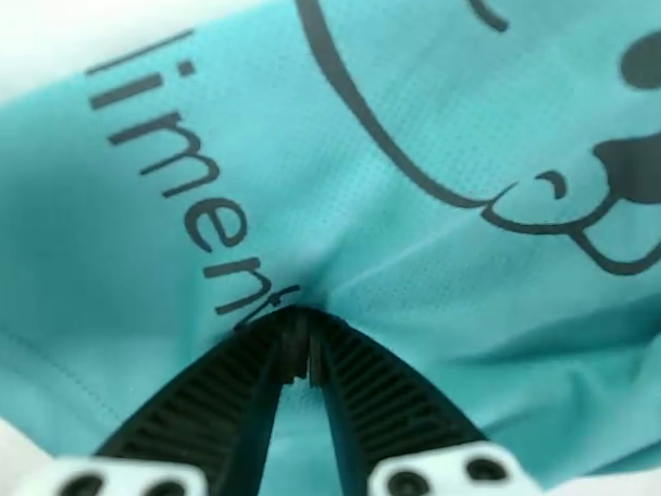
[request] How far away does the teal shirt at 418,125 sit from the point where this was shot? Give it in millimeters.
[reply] The teal shirt at 418,125 sits about 96 mm away.
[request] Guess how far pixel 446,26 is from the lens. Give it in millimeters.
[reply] Approximately 87 mm.
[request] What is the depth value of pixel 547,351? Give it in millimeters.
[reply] 130 mm from the camera.
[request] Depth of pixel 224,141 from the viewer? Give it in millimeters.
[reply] 95 mm, roughly.
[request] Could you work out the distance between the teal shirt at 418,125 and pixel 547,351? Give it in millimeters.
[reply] Looks like 74 mm.
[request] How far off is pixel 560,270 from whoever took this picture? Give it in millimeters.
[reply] Approximately 117 mm.
